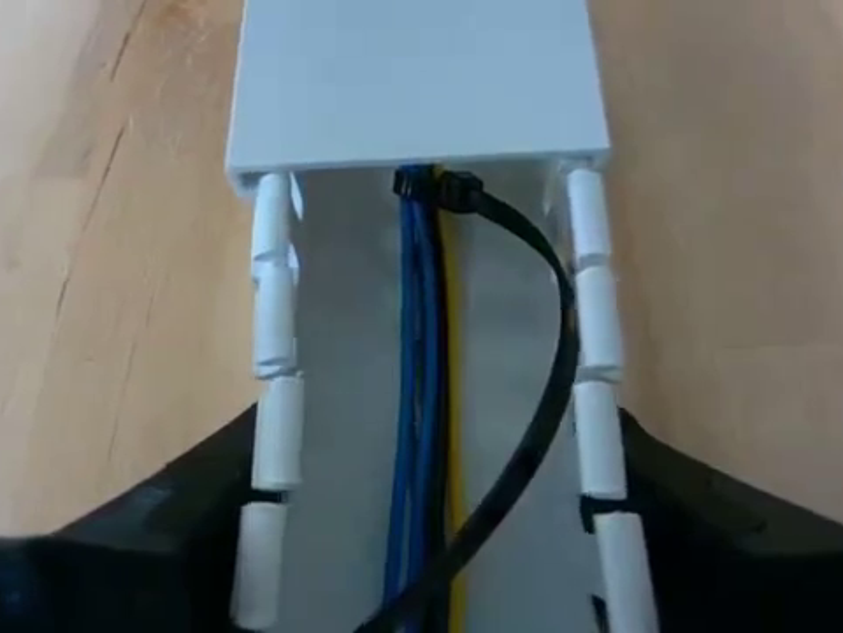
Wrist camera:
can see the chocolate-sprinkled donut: No.
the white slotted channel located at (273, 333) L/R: Left.
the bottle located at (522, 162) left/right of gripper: Bottle not visible.
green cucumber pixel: Not visible.
